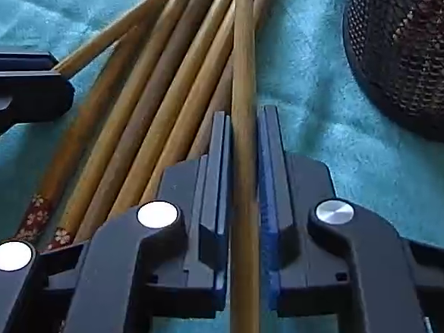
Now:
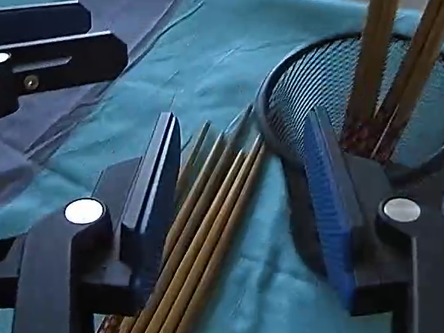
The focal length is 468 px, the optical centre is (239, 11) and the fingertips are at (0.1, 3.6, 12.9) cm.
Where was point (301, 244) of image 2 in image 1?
[365, 73]
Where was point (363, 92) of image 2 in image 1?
out of view
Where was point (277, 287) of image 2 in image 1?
[332, 150]
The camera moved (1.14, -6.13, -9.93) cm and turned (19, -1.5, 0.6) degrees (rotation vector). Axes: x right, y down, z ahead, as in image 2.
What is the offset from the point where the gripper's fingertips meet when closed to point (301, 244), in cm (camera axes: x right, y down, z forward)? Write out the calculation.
Same point in image 1: (365, 73)
Lens distortion: large, but it has little effect on this depth
Corrected for the turn = (365, 73) rotated by (-19, 1.5, -0.6) degrees = (394, 244)
Parallax in x = 394 - 301 = 93 px
Pixels from centre = 394 - 239 = 155 px
Depth = (focal length · move right - pixels from centre · move ahead) / parallax = (468 · 1.14 - 155 · (-9.93)) / 93 = (533.52 - (-1539.15)) / 93 = 2072.67 / 93 = 22.3 cm
Right of the camera ≈ 3.3 cm
Down from the camera ≈ 12.3 cm
From the fingertips = (right, down, depth) - fingertips = (3.3, 12.3, 22.3) - (0.1, 3.6, 12.9) = (3.2, 8.7, 9.4) cm
Between the fingers? no
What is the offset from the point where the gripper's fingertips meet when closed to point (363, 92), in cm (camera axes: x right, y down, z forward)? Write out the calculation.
Same point in image 1: out of view, so can't triangulate
Estimated depth ≈ 20.3 cm
Right of the camera ≈ 5.6 cm
Down from the camera ≈ 3.7 cm
From the fingertips = (right, down, depth) - fingertips = (5.6, 3.7, 20.3) - (0.1, 3.6, 12.9) = (5.5, 0.1, 7.4) cm
Between the fingers? no
